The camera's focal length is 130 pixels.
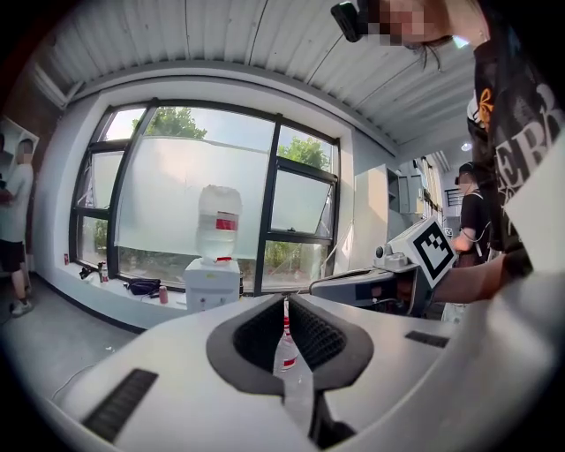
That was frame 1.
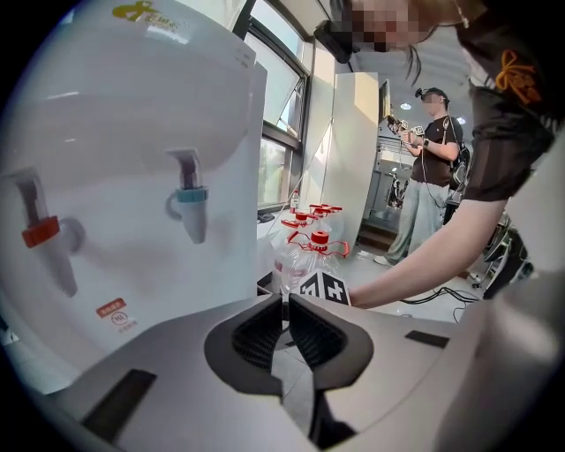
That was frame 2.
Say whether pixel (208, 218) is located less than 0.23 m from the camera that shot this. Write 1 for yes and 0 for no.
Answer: 1
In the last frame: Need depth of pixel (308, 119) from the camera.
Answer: 1.136 m
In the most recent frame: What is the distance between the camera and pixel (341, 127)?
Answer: 0.999 m
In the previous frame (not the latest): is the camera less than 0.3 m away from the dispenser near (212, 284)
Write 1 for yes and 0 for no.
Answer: 0
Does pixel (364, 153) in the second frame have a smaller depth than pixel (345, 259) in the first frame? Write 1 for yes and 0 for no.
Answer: 1
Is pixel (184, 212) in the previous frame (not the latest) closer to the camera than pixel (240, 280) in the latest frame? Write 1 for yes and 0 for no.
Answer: 0
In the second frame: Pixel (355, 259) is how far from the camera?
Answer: 1.395 m
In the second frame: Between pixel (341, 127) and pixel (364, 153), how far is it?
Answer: 0.326 m
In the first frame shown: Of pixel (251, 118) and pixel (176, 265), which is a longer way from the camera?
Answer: Pixel (251, 118)
